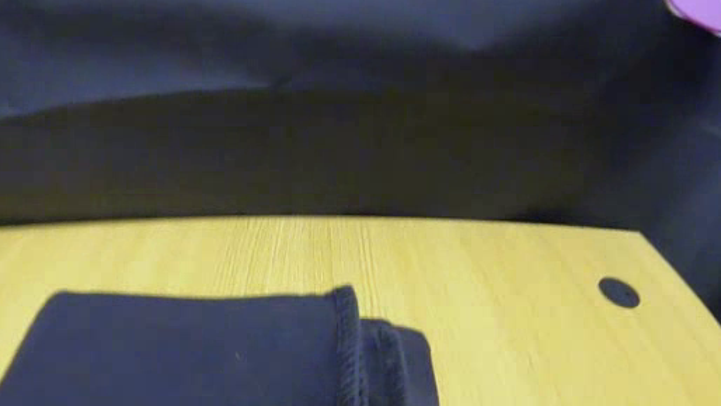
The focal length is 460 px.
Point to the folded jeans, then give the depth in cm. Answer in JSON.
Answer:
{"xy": [183, 402], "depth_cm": 24.2}

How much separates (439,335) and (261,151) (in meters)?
0.247

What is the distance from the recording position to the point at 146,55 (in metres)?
0.354

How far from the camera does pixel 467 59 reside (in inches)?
14.49

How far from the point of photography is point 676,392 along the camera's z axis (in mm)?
295

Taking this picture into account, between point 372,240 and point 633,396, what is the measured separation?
0.296 m

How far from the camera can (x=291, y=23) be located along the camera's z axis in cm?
35.2

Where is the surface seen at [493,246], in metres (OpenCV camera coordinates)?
(0.138, 0.046, 0.451)

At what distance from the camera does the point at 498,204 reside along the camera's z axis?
1.533ft

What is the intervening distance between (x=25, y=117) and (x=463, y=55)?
42.5cm

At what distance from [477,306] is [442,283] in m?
0.042

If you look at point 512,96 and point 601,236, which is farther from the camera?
point 601,236

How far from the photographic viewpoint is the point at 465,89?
386 millimetres

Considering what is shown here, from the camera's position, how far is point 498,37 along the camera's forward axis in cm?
35.2

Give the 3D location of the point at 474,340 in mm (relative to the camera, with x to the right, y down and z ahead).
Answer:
(95, 121, 337)

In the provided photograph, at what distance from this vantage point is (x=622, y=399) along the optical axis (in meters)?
0.288

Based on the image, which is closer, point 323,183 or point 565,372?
point 565,372

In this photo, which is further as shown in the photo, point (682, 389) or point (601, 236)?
point (601, 236)

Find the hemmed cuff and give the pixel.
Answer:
(345, 394)
